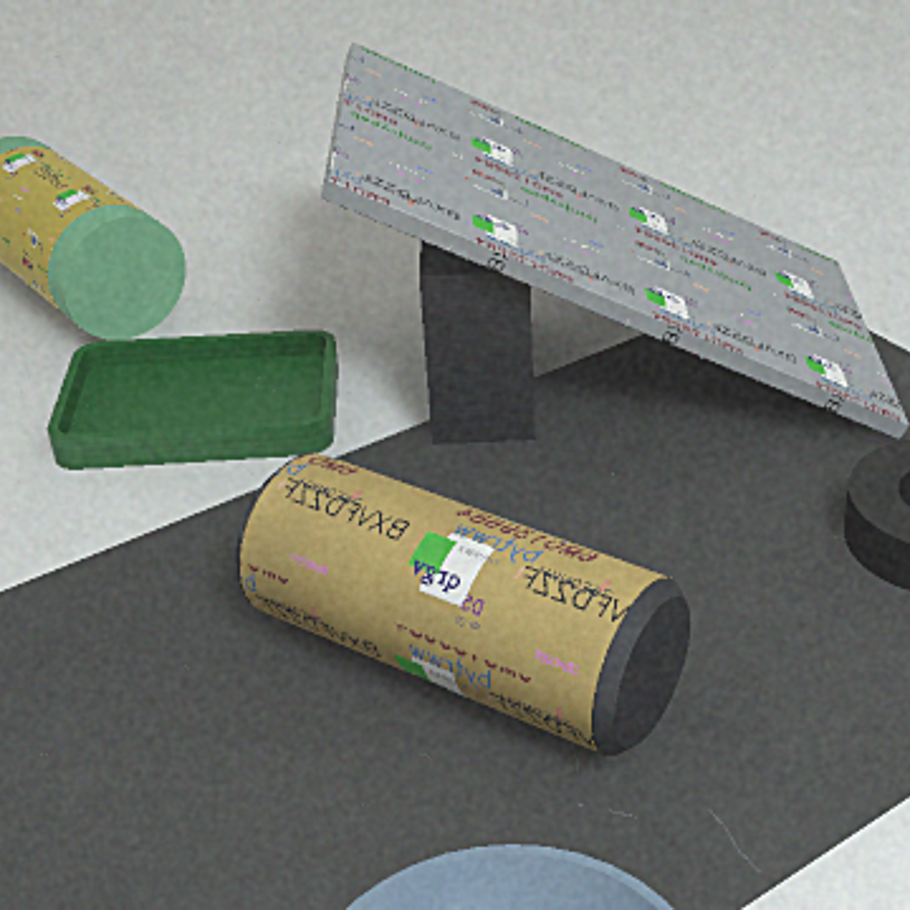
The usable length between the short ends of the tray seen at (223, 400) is 9.6 cm.
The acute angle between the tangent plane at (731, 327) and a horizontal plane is 28°.
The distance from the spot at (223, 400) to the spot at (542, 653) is 23.5 cm.
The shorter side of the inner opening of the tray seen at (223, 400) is 6.4 cm.
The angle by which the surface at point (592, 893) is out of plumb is 35°.
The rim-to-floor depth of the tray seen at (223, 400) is 1.0 cm.
